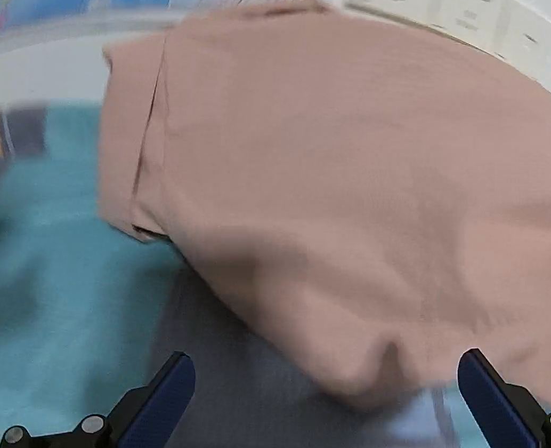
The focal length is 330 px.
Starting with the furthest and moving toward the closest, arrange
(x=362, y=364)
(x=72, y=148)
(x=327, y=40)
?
1. (x=72, y=148)
2. (x=327, y=40)
3. (x=362, y=364)

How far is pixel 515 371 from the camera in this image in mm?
141

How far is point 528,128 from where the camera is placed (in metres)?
0.166

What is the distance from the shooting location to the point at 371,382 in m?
0.145

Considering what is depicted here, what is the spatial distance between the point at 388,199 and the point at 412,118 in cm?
5.5

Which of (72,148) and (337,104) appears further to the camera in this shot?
(72,148)

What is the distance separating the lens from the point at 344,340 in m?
0.153

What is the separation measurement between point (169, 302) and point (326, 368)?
101 millimetres

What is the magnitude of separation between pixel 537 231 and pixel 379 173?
0.109 metres

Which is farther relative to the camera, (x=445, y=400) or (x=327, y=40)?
(x=327, y=40)

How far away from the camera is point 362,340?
0.151m

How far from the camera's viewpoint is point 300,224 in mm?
169

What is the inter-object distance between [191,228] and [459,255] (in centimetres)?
14.6

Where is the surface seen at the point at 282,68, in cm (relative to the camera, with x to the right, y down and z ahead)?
(0.2, -10.3, 20.0)

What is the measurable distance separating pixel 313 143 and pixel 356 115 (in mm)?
31

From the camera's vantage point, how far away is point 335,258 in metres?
0.161

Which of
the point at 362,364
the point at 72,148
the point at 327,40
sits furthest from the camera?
the point at 72,148

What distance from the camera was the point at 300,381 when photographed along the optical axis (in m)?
0.157

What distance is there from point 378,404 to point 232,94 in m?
0.199

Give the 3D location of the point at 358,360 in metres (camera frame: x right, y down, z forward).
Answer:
(0.040, 0.067, 0.149)

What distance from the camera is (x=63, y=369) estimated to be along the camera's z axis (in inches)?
5.51

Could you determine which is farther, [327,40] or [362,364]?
[327,40]

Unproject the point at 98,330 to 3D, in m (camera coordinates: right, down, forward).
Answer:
(-0.105, 0.057, 0.165)
